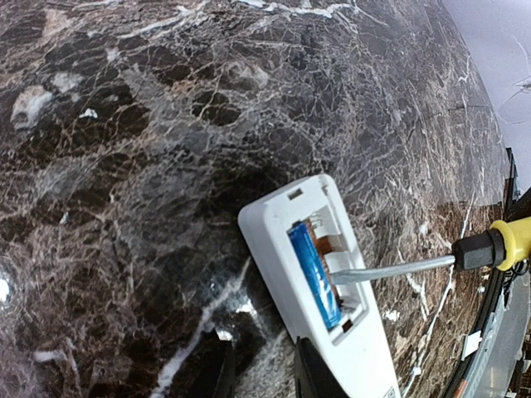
Question: If the blue battery seen at [309, 257] tows the screwdriver seen at [502, 246] behind it, which way is the pair heading in the image, right or left? Answer in JSON.
Answer: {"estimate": "left"}

Question: For the screwdriver seen at [502, 246] to come late in a sideways sweep across the picture, which side should the sweep start on, left or right? Answer in JSON.
Answer: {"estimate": "left"}

